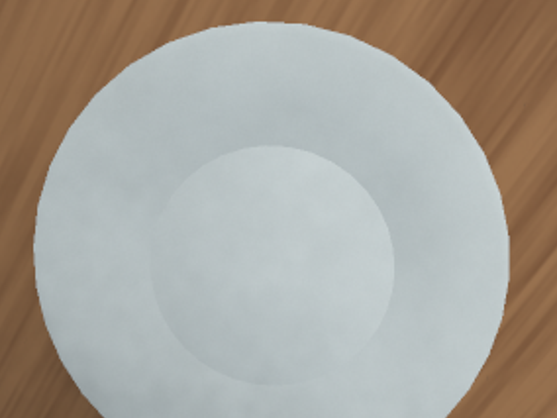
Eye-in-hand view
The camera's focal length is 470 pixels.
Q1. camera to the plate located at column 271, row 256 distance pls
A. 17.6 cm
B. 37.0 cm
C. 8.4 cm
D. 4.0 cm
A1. A. 17.6 cm

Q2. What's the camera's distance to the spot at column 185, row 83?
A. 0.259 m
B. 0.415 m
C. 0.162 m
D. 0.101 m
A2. C. 0.162 m

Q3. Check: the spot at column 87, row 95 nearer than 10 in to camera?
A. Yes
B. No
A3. A. Yes

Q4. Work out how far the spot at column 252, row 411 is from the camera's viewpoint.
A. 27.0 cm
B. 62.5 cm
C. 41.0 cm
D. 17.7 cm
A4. D. 17.7 cm

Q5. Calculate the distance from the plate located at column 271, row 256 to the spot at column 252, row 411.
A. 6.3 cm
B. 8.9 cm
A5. A. 6.3 cm

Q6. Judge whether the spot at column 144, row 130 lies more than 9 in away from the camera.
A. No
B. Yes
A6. A. No

